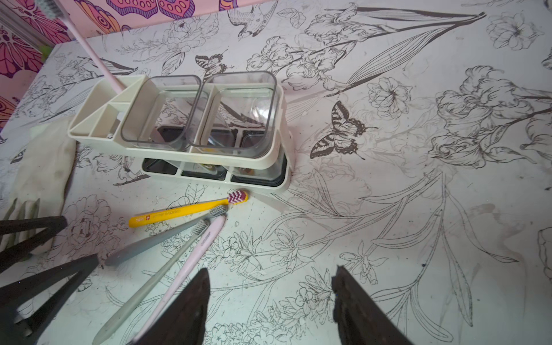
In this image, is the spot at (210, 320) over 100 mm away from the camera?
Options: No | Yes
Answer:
Yes
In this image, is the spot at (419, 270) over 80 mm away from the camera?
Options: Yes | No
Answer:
Yes
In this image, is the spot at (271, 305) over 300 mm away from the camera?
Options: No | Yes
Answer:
No
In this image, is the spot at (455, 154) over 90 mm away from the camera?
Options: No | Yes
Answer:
Yes
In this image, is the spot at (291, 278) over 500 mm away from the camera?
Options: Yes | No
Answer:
No
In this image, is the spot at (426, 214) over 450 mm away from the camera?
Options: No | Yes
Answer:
No
